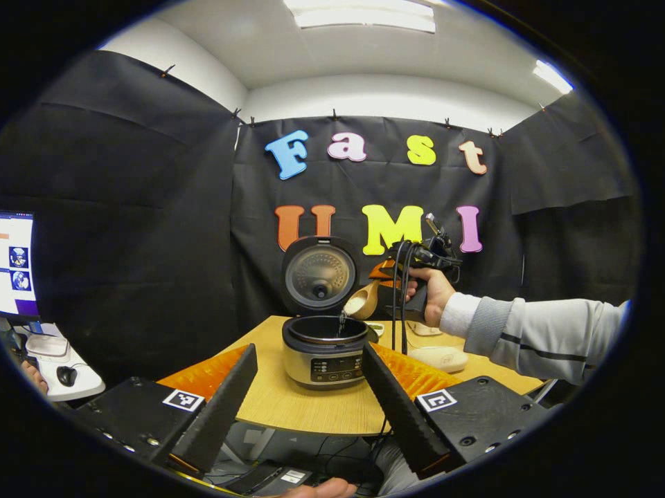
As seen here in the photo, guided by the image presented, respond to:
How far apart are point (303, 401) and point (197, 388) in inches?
15.63

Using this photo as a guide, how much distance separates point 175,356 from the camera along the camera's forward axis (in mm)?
668

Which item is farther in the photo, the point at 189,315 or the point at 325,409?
the point at 189,315

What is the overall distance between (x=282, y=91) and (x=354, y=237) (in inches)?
66.12

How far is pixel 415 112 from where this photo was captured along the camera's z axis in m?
1.182

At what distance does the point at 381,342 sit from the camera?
69.7 centimetres

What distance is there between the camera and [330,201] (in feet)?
3.618

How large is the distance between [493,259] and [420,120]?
1.026 meters

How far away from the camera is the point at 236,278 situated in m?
1.079

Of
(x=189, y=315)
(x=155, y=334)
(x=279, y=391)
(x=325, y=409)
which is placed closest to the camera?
(x=325, y=409)

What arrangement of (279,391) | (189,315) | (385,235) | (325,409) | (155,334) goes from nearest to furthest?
1. (325,409)
2. (279,391)
3. (155,334)
4. (189,315)
5. (385,235)

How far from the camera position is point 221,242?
1.005 meters

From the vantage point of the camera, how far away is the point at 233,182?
110.6 centimetres

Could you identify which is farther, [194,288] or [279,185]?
[279,185]

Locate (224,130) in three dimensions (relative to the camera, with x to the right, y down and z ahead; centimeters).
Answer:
(-60.0, -78.2, 98.6)

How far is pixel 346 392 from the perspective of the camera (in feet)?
1.285

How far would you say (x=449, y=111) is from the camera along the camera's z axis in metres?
1.173

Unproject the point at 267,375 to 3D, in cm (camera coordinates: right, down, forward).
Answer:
(-15.7, 35.8, 44.9)

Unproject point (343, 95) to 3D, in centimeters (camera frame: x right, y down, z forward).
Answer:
(11.8, -136.7, 132.9)

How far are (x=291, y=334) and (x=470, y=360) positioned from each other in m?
0.535

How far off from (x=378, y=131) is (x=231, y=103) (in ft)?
4.359

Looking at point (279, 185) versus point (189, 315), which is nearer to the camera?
point (189, 315)

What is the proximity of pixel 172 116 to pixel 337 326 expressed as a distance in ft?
3.913
